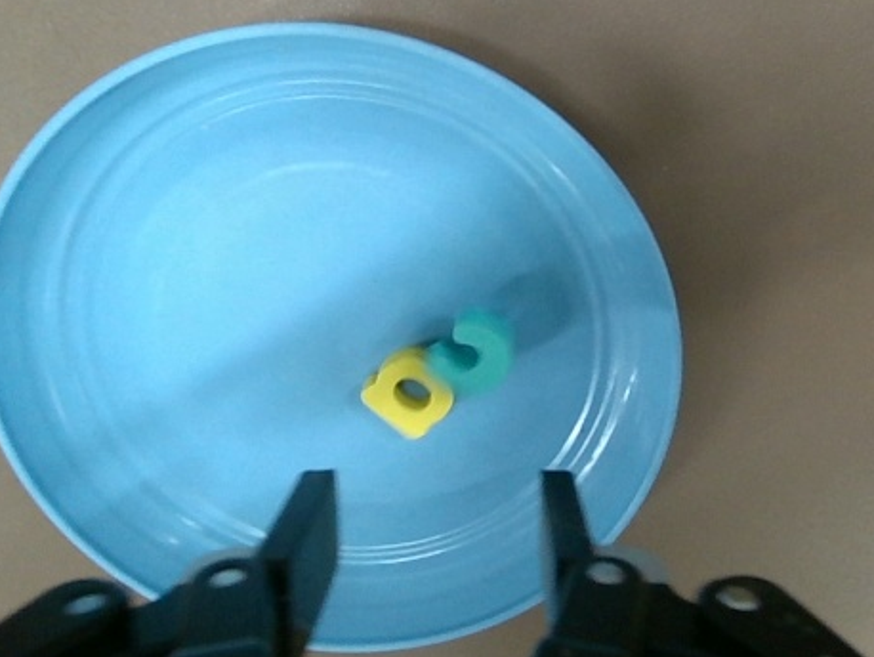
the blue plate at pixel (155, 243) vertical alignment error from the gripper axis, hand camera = Up: 0.054 m.
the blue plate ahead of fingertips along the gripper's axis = 0.056 m.
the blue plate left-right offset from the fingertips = Left: 0.085 m.
